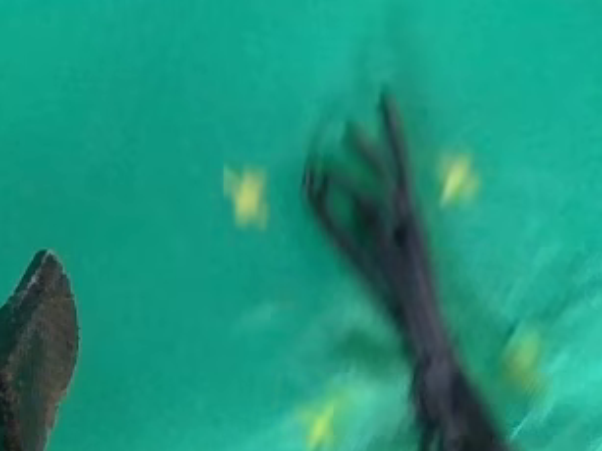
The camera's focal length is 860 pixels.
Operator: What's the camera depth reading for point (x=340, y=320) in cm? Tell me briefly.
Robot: The distance from the camera to point (x=340, y=320) is 24.2 centimeters.
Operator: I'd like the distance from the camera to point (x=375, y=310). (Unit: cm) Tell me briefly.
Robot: The distance from the camera to point (x=375, y=310) is 24.5 centimeters.
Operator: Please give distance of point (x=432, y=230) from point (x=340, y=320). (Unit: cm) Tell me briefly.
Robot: A straight line from point (x=432, y=230) to point (x=340, y=320) would be 3.9 centimeters long.
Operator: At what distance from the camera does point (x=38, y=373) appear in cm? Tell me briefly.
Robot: The distance from the camera to point (x=38, y=373) is 12.2 centimeters.
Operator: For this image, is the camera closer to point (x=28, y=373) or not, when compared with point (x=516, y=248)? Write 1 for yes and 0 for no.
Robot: 1
